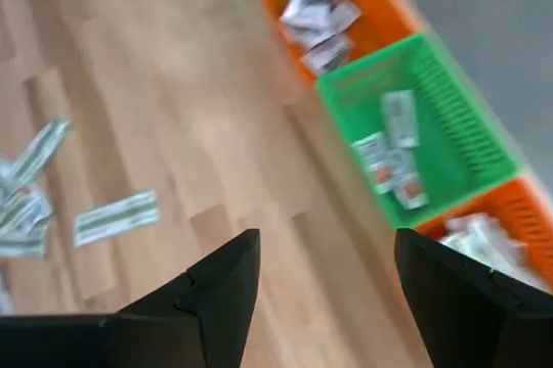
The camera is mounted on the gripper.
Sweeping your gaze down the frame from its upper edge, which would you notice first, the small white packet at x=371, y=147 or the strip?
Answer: the small white packet
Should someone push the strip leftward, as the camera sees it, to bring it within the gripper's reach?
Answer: no
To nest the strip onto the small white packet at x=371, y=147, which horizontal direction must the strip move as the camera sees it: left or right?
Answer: right
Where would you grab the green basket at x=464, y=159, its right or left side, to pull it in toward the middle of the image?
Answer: left
